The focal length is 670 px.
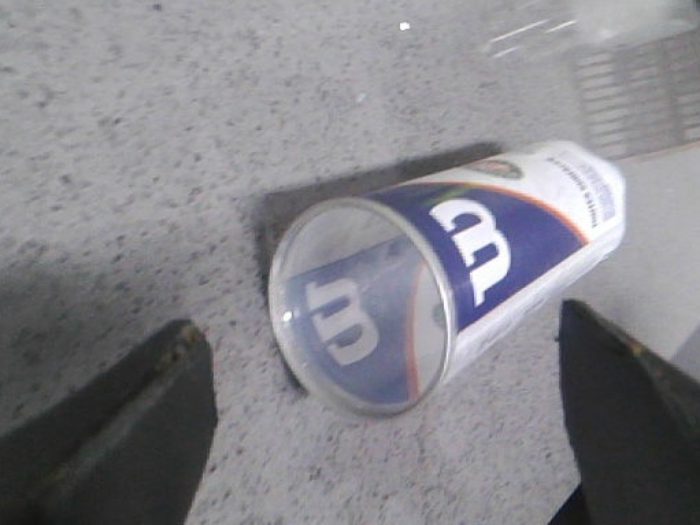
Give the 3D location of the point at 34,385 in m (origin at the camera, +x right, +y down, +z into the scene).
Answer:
(-0.081, 0.031, 0.183)

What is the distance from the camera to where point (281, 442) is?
23.9cm

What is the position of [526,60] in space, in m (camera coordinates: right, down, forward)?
(0.116, -0.132, 0.429)

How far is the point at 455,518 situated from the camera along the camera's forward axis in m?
0.303

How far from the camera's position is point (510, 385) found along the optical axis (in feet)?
1.154

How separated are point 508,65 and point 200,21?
23.2cm

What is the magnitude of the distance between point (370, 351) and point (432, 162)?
0.133m

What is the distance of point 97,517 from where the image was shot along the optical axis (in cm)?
7.7

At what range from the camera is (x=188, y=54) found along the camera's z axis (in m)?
0.232

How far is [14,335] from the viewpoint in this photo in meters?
0.181

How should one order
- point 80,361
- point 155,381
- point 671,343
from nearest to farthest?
point 155,381
point 80,361
point 671,343

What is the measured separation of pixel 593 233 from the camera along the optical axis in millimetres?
269

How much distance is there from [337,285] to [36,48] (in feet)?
0.382

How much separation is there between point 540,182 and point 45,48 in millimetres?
174

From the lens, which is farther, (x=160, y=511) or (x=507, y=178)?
(x=507, y=178)

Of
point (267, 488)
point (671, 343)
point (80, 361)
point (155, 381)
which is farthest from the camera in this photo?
point (671, 343)

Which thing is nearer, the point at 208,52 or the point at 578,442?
the point at 578,442

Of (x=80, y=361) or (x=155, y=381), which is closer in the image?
(x=155, y=381)

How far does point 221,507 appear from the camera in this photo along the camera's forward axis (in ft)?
0.717

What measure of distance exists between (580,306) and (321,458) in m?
0.161

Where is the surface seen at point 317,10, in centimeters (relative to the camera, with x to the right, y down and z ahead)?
(-1.4, -10.8, 28.3)

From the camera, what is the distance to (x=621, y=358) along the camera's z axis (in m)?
0.095

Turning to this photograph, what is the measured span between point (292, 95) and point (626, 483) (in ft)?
0.679
